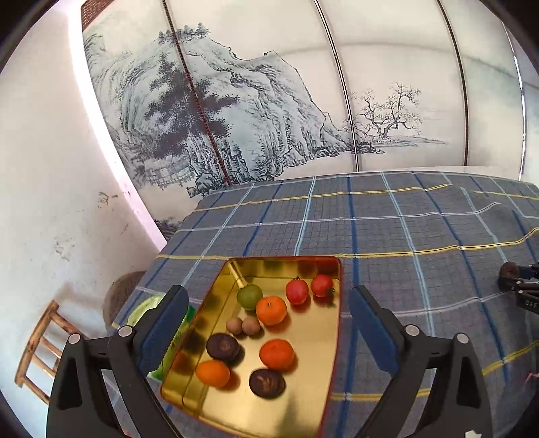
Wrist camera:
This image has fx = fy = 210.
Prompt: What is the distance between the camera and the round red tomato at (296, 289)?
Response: Roughly 267 millimetres.

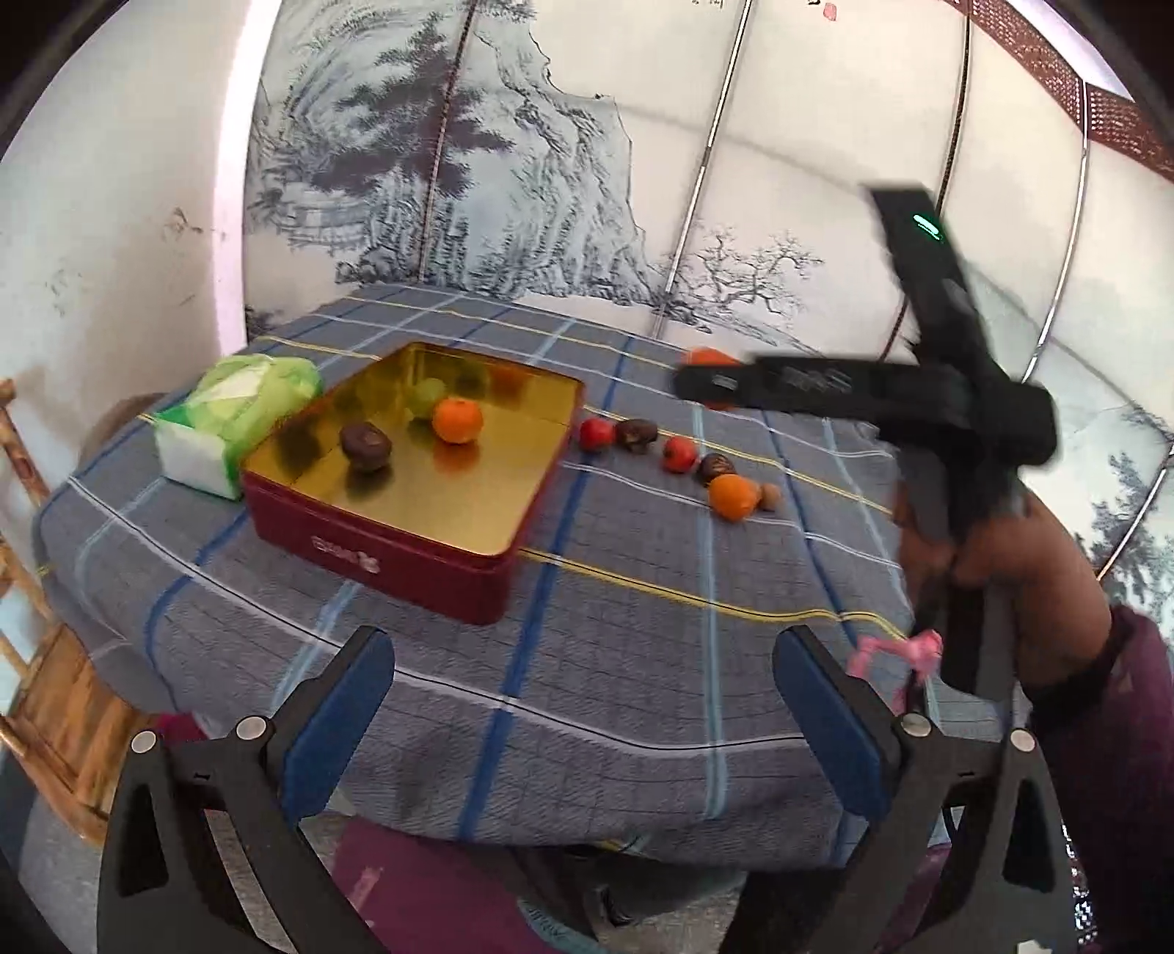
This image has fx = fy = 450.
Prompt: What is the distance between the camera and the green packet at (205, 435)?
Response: Roughly 217 millimetres.

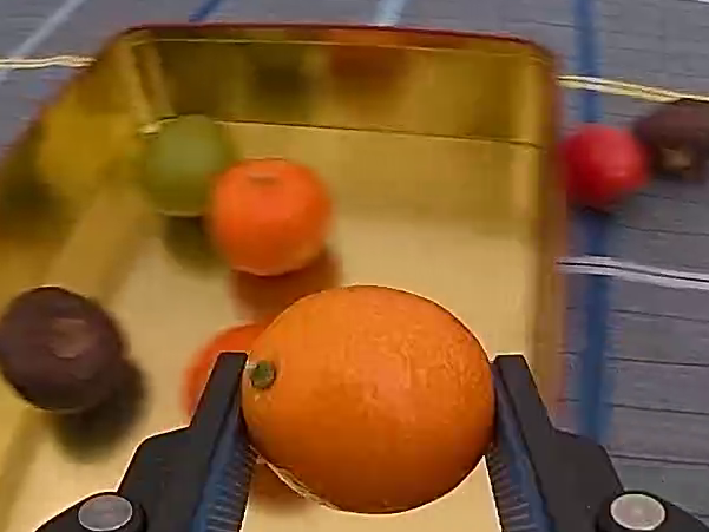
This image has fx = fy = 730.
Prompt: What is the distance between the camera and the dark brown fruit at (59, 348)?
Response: Roughly 190 millimetres.

